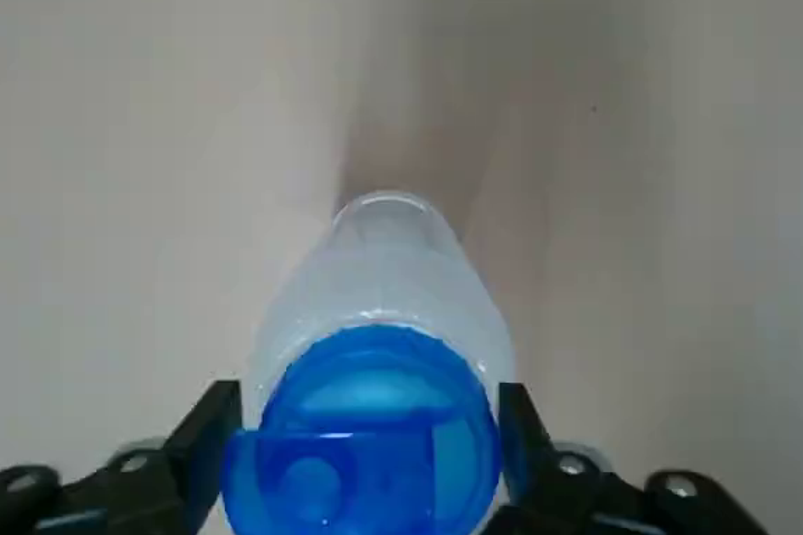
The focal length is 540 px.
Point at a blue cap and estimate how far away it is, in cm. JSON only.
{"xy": [374, 451], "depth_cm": 12.3}
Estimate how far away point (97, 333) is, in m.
0.371
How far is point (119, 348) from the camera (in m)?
0.373
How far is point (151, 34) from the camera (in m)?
0.345
